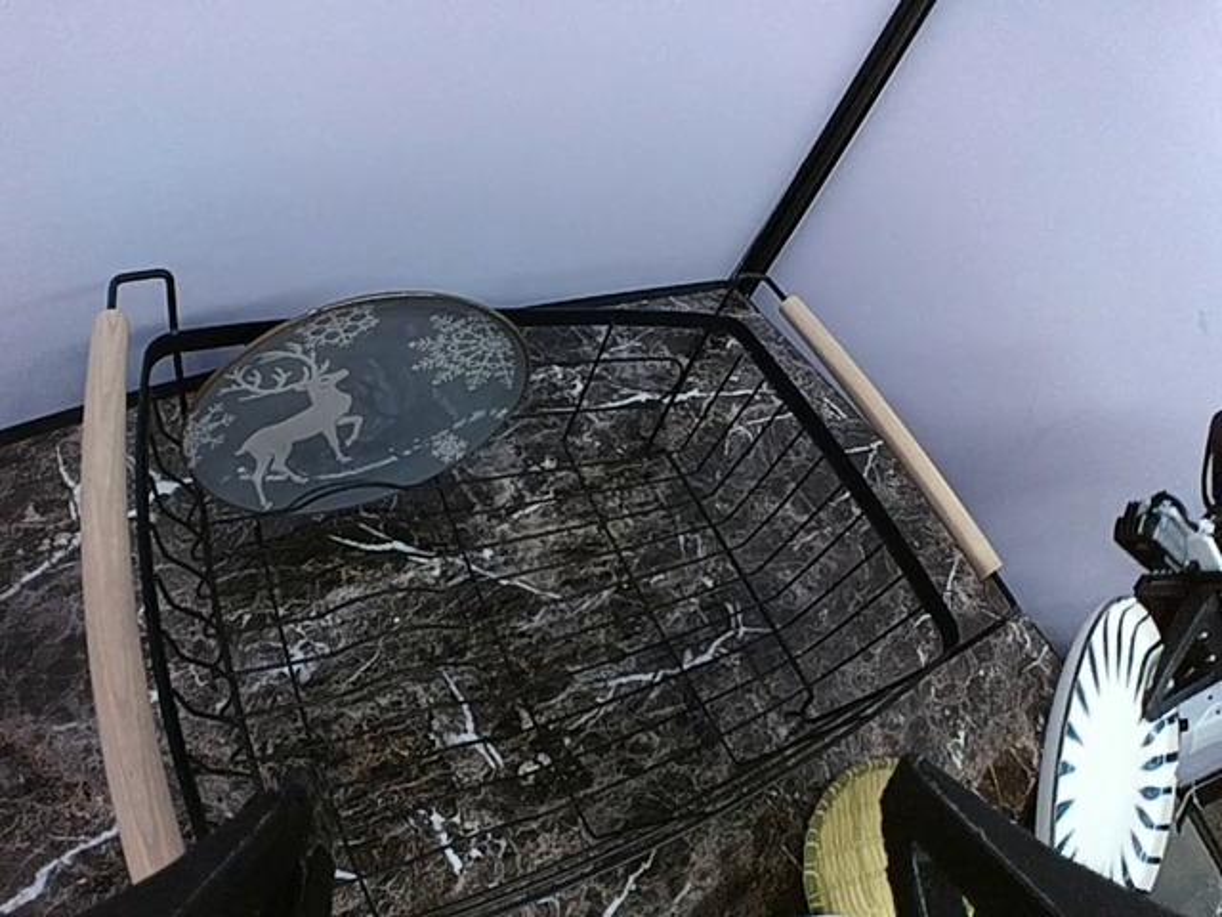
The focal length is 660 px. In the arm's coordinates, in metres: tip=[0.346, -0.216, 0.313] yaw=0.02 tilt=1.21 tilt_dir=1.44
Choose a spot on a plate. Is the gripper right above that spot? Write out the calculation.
Plate: at (363, 396)
Where the gripper would land: (405, 905)
Error right in the image: about -0.079 m
Error up in the image: about 0.253 m
Image right, in the arm's axes = (cos(yaw), sin(yaw)) = (cos(0.02), sin(0.02)) = (1.000, 0.020)
Image up, in the arm's axes = (-sin(yaw), cos(yaw)) = (-0.020, 1.000)
Move = error right * image right + error up * image up = -0.079 * (1.000, 0.020) + 0.253 * (-0.020, 1.000) = (-0.084, 0.251) m
Goal = tip + move = (0.346, -0.216) + (-0.084, 0.251) = (0.262, 0.035) m
Distance to move = sqrt((-0.084)^2 + 0.251^2) = 0.265 m
Lined up (within 0.02 m)? 0.265 >= 0.02, so no
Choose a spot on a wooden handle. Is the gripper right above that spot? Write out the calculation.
Wooden handle: at (871, 405)
Where the gripper would land: (405, 905)
Error right in the image: about 0.234 m
Error up in the image: about 0.287 m
Image right, in the arm's axes = (cos(yaw), sin(yaw)) = (cos(0.02), sin(0.02)) = (1.000, 0.020)
Image up, in the arm's axes = (-sin(yaw), cos(yaw)) = (-0.020, 1.000)
Move = error right * image right + error up * image up = 0.234 * (1.000, 0.020) + 0.287 * (-0.020, 1.000) = (0.228, 0.292) m
Goal = tip + move = (0.346, -0.216) + (0.228, 0.292) = (0.574, 0.076) m
Distance to move = sqrt(0.228^2 + 0.292^2) = 0.370 m
Lined up (within 0.02 m)? 0.370 >= 0.02, so no
